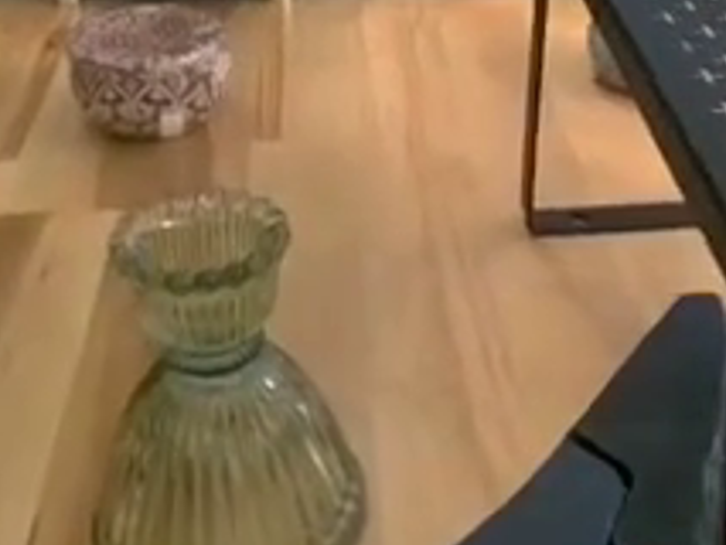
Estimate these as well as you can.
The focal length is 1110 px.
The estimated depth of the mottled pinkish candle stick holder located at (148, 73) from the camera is 469 mm.
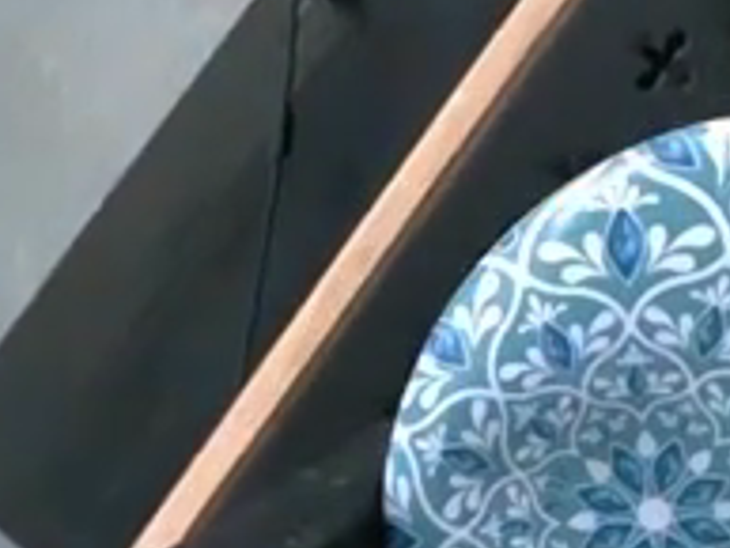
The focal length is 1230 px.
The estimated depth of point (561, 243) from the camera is 83 mm.
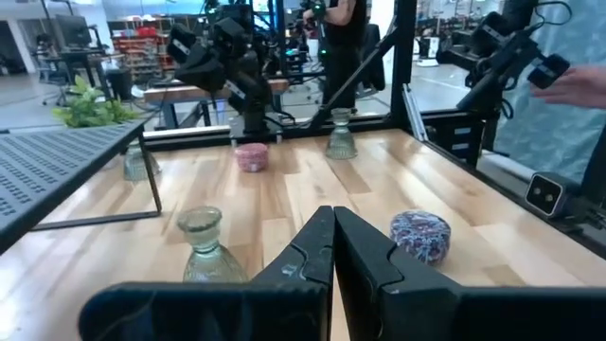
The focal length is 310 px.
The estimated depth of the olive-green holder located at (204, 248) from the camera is 279 mm.
